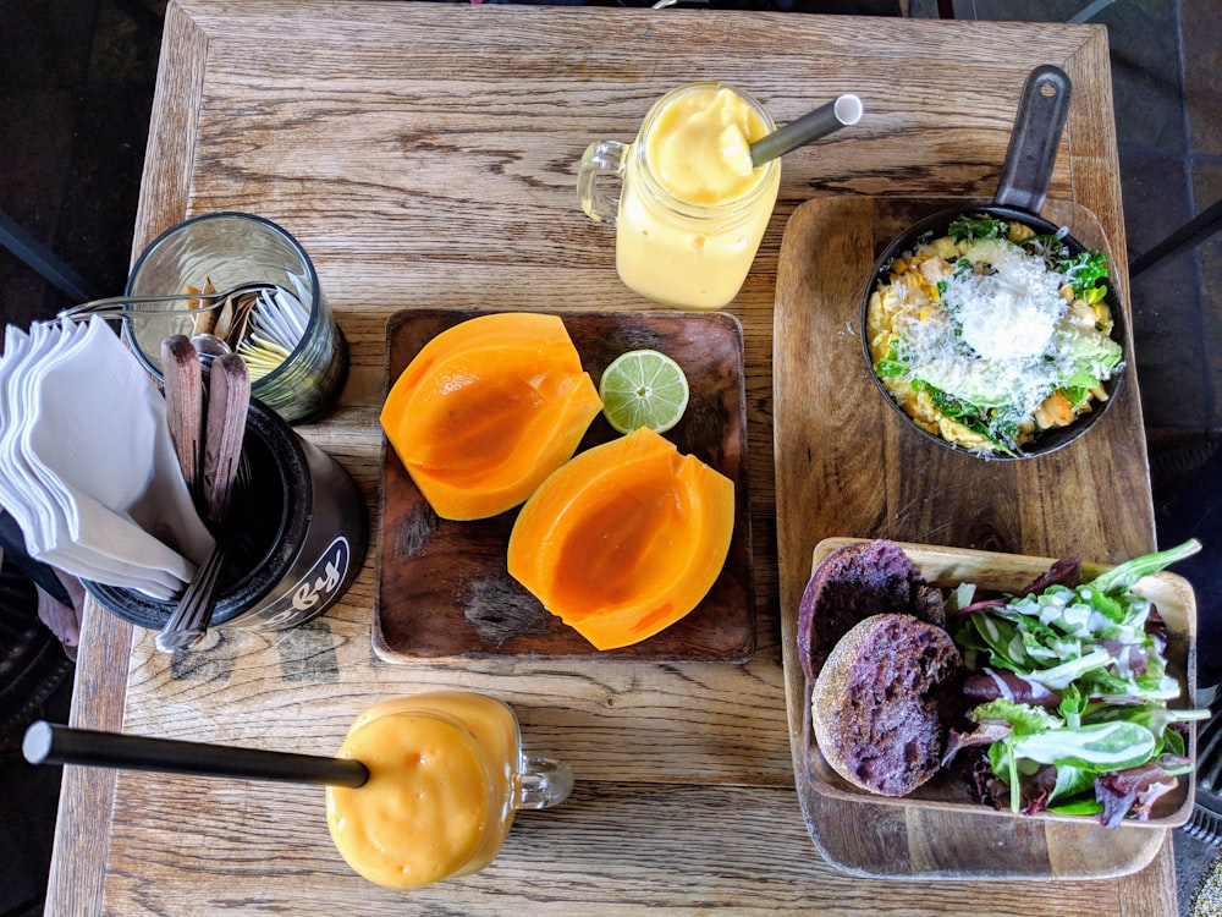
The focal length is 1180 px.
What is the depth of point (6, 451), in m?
0.53
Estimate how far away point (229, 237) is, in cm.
74.1
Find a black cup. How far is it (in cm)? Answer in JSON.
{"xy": [275, 538], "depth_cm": 64.9}
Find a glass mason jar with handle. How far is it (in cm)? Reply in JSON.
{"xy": [686, 195], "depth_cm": 69.5}
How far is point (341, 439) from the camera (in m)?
0.80
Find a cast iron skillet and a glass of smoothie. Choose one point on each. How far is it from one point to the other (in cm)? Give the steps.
Cast iron skillet: at (1025, 210), depth ~ 77.8 cm
Glass of smoothie: at (436, 786), depth ~ 63.5 cm
Gap in the image plane ~ 50.1 cm
Depth gap = 77.8 - 63.5 = 14.3 cm
Distance = sqrt(gap in the image plane**2 + depth gap**2) = sqrt(50.1**2 + 14.3**2) = 52.1 cm
